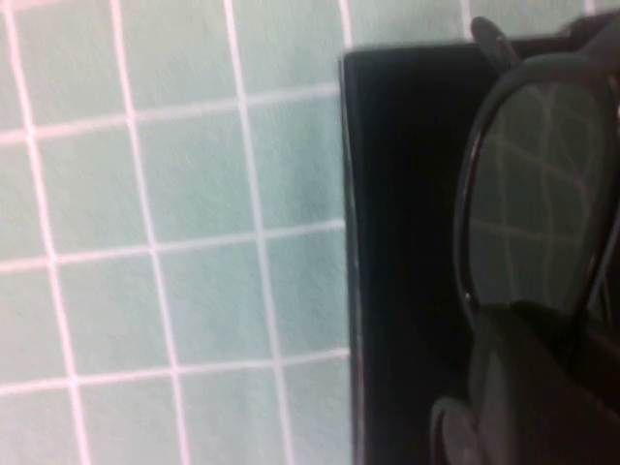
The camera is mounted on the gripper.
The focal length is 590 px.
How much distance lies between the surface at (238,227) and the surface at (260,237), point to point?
9 mm
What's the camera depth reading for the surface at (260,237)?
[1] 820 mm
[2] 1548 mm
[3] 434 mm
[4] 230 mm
[4]
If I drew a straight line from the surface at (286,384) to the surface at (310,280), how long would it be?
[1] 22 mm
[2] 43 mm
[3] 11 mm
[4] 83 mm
[2]
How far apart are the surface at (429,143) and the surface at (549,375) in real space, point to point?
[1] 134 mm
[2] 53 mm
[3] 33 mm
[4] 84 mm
[1]
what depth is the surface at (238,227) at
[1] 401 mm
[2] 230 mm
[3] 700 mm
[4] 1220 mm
[2]
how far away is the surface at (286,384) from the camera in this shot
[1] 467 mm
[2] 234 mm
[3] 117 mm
[2]
